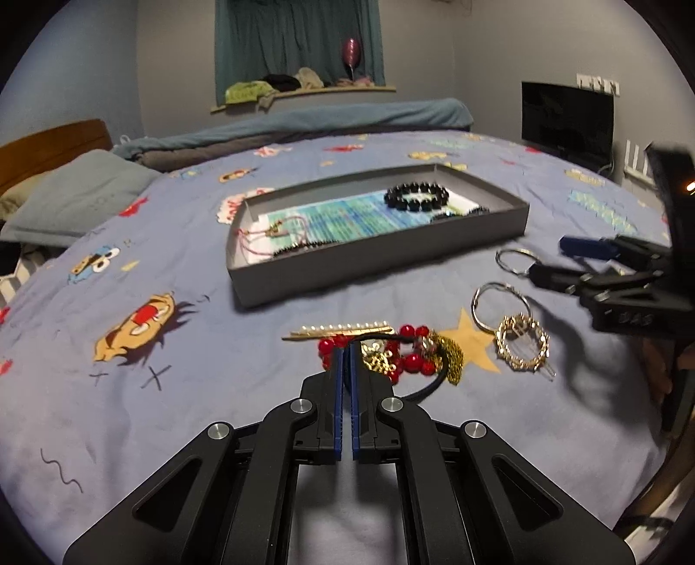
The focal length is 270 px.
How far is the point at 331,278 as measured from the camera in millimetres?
201

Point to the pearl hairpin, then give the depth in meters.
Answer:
(339, 330), 0.162 meters

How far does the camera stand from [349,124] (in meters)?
1.048

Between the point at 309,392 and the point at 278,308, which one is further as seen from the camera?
the point at 278,308

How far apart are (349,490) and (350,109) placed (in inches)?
52.23

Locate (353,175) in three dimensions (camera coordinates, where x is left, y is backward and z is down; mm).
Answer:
(-8, -346, -154)

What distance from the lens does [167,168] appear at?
899 millimetres

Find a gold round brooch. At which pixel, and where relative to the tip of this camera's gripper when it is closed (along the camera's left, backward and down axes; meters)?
(522, 343), offset (-0.111, -0.010, 0.001)

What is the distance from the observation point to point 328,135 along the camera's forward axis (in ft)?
3.463

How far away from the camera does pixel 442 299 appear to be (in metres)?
0.177

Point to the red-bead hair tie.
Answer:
(403, 354)

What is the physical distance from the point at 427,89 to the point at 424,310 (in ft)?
8.718

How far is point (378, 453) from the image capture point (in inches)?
2.45

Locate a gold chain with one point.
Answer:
(449, 352)

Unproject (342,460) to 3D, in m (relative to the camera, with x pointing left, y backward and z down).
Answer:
(0.003, -0.102, 0.078)

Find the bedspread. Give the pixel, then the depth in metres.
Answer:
(173, 391), 0.122 metres

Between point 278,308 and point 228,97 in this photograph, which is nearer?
point 278,308

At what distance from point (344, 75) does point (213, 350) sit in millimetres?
3046

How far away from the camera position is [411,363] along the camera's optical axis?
5.40 inches

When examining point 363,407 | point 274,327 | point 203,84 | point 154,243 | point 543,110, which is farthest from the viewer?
point 203,84

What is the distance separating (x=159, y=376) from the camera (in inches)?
5.06

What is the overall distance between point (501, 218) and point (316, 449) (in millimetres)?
243

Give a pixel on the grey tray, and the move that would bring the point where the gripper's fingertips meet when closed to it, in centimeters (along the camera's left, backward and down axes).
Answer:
(377,270), offset (-2.4, -7.8, -4.8)
